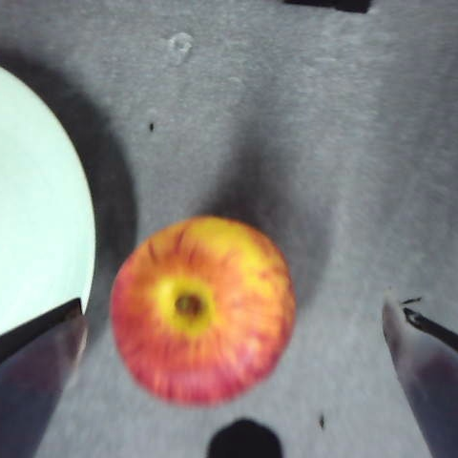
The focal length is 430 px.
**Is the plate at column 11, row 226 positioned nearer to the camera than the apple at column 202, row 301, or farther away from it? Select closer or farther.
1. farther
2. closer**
1

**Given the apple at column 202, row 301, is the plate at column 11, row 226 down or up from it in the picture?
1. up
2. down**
1

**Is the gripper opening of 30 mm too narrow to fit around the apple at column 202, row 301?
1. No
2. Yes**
2

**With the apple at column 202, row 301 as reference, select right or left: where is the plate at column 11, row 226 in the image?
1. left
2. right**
1

